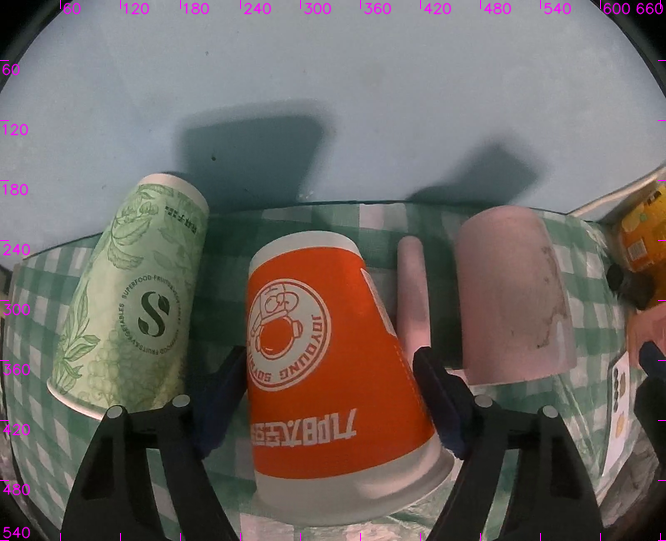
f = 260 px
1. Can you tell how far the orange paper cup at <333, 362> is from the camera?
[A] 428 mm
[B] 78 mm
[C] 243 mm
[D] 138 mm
B
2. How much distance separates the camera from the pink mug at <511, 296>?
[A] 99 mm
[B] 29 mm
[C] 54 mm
A
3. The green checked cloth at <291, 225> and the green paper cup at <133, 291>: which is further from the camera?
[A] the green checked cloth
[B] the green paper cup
A
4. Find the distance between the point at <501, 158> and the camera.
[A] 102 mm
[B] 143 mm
B
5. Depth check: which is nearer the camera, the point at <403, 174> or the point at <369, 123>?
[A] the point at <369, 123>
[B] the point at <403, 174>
A
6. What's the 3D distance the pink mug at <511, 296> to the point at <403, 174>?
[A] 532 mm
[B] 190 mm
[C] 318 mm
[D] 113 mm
D
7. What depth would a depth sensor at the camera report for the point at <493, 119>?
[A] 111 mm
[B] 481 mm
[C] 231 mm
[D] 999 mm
A
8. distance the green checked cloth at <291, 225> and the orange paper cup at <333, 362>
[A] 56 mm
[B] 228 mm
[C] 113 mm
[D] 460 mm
C
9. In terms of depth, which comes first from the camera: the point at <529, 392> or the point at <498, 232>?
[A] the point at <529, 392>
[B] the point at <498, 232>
B
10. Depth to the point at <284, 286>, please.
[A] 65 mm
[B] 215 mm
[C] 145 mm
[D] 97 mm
D
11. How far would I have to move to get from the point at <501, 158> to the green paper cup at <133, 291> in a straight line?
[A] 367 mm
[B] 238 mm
B
